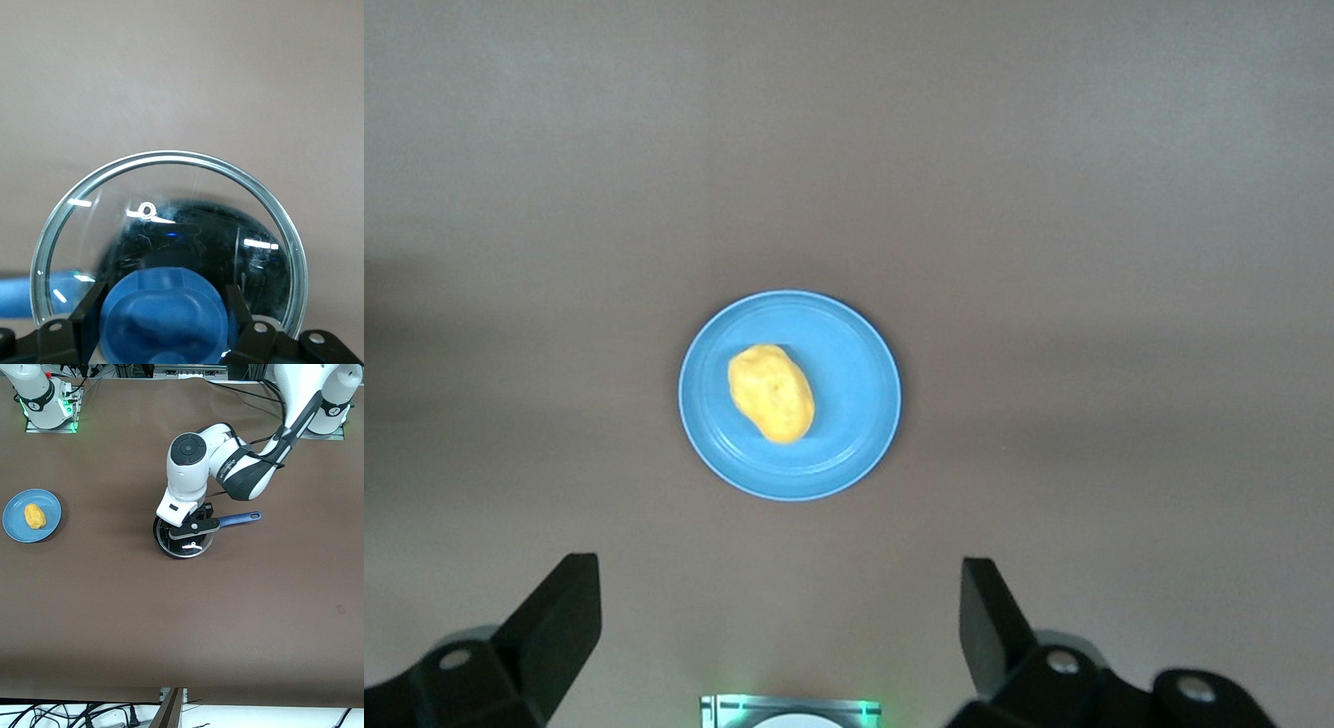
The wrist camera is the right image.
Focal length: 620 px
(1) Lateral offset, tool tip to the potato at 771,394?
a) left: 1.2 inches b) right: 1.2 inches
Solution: a) left: 1.2 inches
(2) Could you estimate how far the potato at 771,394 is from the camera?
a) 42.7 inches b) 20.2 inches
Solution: b) 20.2 inches
